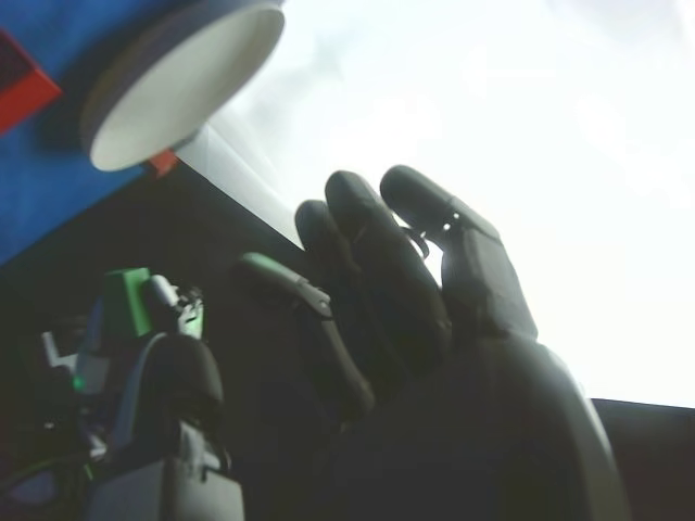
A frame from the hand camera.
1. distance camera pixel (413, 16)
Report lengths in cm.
Approximately 36.9cm.
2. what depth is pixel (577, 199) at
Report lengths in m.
Approximately 0.443m.
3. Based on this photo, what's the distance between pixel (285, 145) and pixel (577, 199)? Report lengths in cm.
Approximately 39.9cm.
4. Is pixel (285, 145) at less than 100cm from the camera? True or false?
True.
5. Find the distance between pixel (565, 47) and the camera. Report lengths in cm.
Approximately 35.0cm.
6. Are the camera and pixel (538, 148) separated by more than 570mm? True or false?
False.
